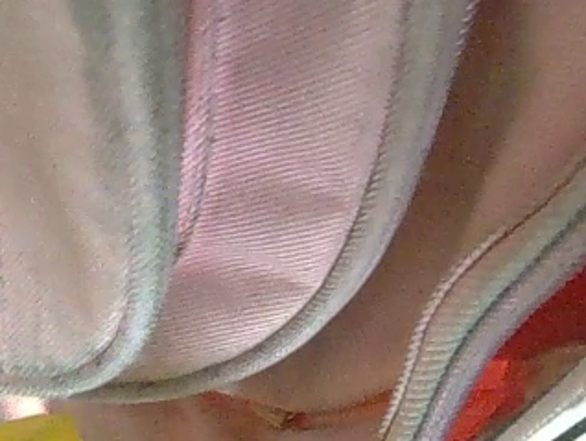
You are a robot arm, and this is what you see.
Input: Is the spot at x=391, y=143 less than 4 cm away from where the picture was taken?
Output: No.
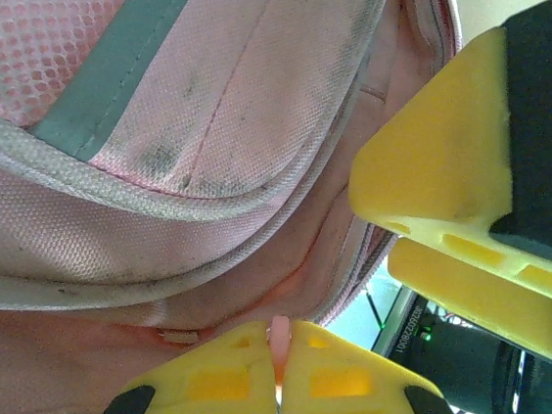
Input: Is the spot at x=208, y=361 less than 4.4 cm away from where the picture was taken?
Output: No.
